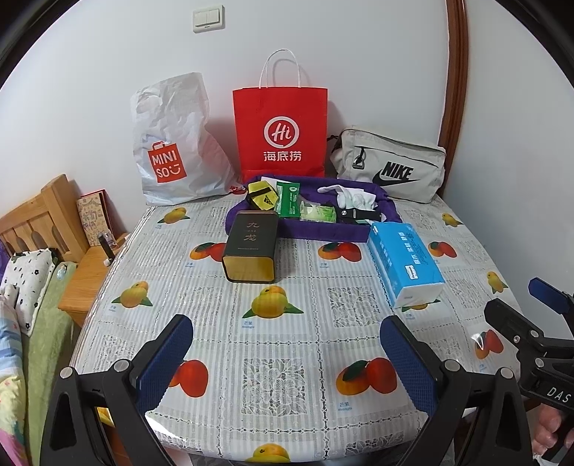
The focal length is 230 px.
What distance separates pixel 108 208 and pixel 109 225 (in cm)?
6.9

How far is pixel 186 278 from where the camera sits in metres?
0.368

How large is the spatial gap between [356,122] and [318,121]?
0.683ft

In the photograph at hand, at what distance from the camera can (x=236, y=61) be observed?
1.633ft

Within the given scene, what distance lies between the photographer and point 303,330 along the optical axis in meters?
0.295

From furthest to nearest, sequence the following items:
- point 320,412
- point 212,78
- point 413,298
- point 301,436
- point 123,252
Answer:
1. point 212,78
2. point 123,252
3. point 413,298
4. point 320,412
5. point 301,436

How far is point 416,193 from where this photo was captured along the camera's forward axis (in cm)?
57.5

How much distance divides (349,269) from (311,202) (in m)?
0.204

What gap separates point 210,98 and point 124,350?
647 millimetres

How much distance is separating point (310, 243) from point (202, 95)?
1.341 feet

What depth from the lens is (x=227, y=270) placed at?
351mm

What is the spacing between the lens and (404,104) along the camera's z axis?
0.603 metres

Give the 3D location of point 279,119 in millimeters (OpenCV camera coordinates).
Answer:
(-18, -277, 508)

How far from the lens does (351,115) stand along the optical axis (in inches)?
24.73

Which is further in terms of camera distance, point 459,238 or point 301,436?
point 459,238

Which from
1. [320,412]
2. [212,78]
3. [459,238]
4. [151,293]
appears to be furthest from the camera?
[212,78]

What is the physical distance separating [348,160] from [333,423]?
59.6 centimetres

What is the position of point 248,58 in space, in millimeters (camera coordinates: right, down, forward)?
(-106, -496, 499)

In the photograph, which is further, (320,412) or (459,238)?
(459,238)

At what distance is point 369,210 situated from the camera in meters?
0.479

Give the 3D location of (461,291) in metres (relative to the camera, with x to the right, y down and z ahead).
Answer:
(0.337, 0.104, 0.333)

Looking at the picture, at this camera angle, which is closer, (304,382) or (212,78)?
(304,382)

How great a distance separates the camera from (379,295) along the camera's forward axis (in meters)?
0.344
